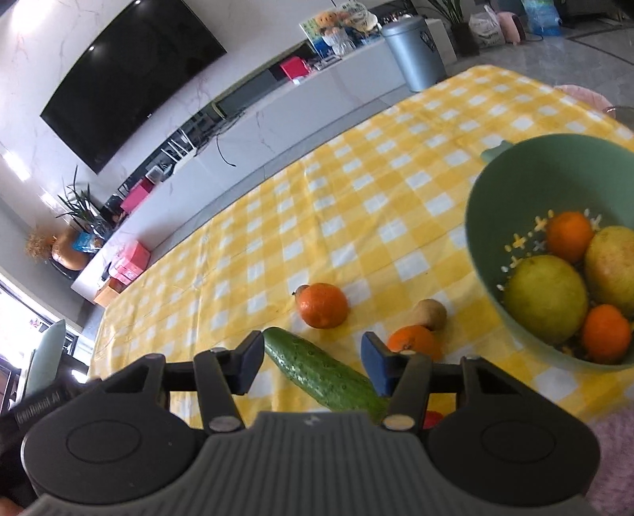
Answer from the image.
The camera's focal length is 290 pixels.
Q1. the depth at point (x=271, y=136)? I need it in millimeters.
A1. 1571 millimeters.

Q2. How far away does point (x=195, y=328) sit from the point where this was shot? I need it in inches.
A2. 16.1 inches.

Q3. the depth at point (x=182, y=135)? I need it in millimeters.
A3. 1639 millimeters.

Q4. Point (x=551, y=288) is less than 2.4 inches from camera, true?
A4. No.

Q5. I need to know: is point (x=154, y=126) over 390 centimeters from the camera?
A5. No.

